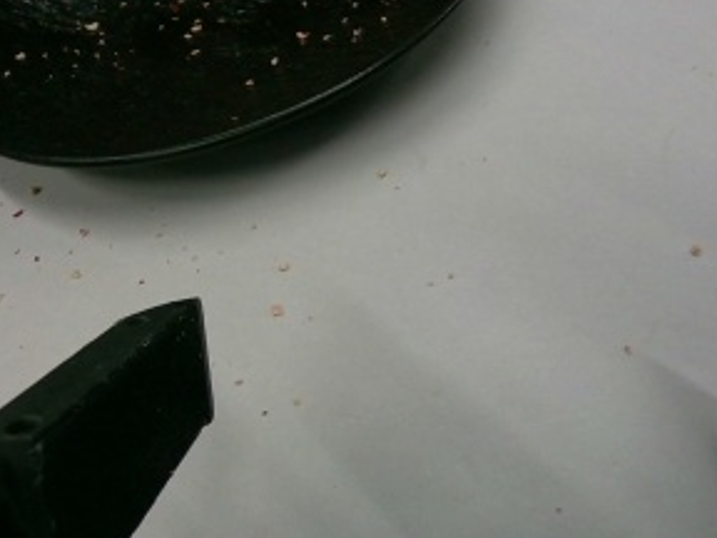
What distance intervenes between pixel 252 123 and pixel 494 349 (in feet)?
0.281

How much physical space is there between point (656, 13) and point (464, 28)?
0.210ft

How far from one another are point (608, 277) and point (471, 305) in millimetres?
33

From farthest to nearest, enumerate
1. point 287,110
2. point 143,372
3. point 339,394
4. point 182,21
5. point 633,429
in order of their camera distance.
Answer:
point 182,21, point 287,110, point 339,394, point 633,429, point 143,372

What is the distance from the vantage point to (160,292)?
0.505 ft

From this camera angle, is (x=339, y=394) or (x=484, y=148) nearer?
(x=339, y=394)

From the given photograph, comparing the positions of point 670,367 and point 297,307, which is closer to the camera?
point 670,367

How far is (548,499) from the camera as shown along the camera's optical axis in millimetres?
100

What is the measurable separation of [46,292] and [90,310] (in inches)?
0.73

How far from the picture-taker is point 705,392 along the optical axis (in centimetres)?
10.2

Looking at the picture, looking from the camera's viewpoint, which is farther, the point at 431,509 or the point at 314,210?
the point at 314,210

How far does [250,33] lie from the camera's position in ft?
0.655

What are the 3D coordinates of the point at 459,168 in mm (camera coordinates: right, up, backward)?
(29, 29, -152)

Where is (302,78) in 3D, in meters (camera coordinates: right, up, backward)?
(-0.016, 0.057, -0.165)

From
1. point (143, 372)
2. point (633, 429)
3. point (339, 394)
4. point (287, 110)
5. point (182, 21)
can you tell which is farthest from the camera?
point (182, 21)

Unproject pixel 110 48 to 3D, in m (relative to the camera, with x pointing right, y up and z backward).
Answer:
(-0.092, 0.083, -0.214)

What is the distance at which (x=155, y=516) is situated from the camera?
4.68 inches

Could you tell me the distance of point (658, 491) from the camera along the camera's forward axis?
3.74 inches

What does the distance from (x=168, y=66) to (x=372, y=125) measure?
81mm

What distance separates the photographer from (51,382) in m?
0.068

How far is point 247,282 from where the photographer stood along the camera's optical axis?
0.486 feet

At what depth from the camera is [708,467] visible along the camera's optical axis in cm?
9.5

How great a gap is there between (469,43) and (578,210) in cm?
8.1
